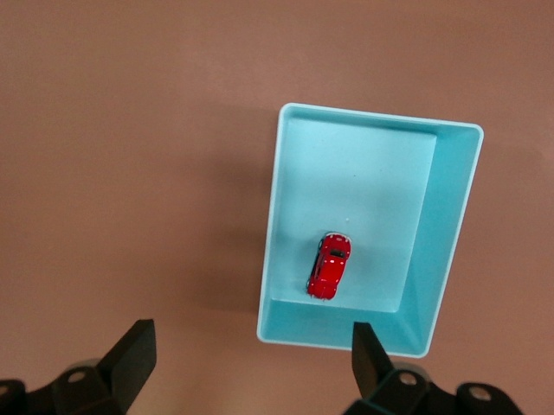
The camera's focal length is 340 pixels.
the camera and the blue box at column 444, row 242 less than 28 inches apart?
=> yes
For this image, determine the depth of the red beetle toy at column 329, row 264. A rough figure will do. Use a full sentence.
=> From where the picture was taken, the red beetle toy at column 329, row 264 is about 19 inches away.
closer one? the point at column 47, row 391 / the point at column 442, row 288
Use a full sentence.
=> Looking at the point at column 47, row 391 and the point at column 442, row 288, the camera sits closer to the point at column 47, row 391.
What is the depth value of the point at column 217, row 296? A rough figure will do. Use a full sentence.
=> Along the camera's viewing axis, the point at column 217, row 296 is 22 inches out.
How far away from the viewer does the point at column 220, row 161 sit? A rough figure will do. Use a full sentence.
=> The point at column 220, row 161 sits 20 inches from the camera.
